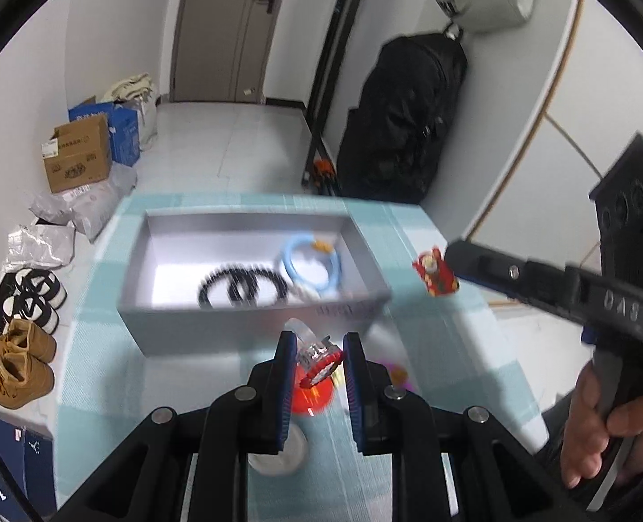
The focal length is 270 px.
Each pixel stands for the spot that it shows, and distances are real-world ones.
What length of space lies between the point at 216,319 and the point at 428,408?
0.12m

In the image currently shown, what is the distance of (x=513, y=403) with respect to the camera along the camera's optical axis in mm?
198

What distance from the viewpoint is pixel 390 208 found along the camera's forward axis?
0.39m

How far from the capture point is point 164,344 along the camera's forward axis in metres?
0.15

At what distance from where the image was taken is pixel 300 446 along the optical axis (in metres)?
0.15

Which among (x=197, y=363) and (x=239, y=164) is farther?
(x=239, y=164)

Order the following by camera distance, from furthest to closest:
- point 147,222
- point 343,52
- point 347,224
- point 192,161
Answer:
point 192,161, point 343,52, point 347,224, point 147,222

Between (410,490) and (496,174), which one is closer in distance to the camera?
(410,490)

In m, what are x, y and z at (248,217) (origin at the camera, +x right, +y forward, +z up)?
(-0.060, 0.219, 0.036)

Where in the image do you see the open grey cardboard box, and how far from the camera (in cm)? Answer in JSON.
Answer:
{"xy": [247, 327], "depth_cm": 16.3}

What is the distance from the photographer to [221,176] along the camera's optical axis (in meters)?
1.11

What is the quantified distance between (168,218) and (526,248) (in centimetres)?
71.8

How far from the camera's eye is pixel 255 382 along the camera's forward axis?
0.08 metres

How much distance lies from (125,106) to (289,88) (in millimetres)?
1498

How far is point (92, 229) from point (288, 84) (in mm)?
1982

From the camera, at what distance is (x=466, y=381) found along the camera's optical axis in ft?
0.69

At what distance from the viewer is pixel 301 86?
2.02 meters

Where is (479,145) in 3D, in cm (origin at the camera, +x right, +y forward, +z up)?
(29.6, 42.1, 22.0)
